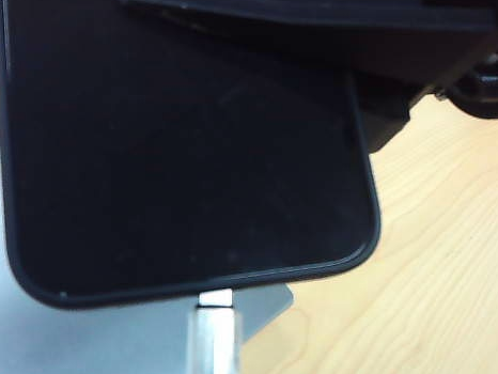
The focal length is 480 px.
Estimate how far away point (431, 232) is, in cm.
37.3
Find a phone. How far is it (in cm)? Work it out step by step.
Position in the image: (180, 161)
Endpoints: (1, 143), (360, 121)
Apparent size = √((360 - 1)² + (143 - 121)²) = 360 px
True size ≈ 7.7 cm
Depth = focal length · true size / apparent size = 480 · 7.7 / 360 = 10.3 cm
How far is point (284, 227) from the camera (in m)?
0.104
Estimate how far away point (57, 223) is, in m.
0.095
